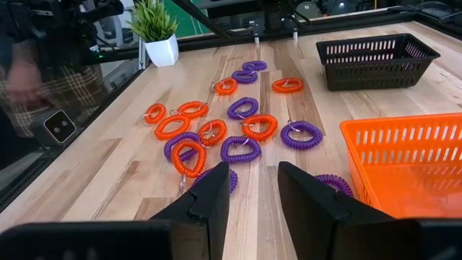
Which direction, right or left, gets the orange keychain seen at 258,118 over to the orange basket seen at 405,162?

right

Is the orange keychain seen at 258,118 too wide to fit in a gripper that opens to 5 inches? Return a boolean.

False

Which direction, right or left, would a robot push the orange basket seen at 405,162 to get it to the purple coil seen at 302,126?

left

Which is it in the photo: is the orange basket seen at 405,162 to the left or to the right of the purple spring keychain seen at 238,115?

right

Would getting the purple spring keychain seen at 238,115 to the orange basket seen at 405,162 involve moving it closer to the camera or farther from the camera?

closer

Is the purple coil seen at 302,126 too wide to fit in the gripper, which opens to 4 inches? Return a boolean.

False

in the photo, does the purple spring keychain seen at 238,115 have to go down or up to get to the orange basket seen at 405,162?

down

For reaching the orange keychain seen at 258,118, does the orange basket seen at 405,162 go up or down in the picture?

up

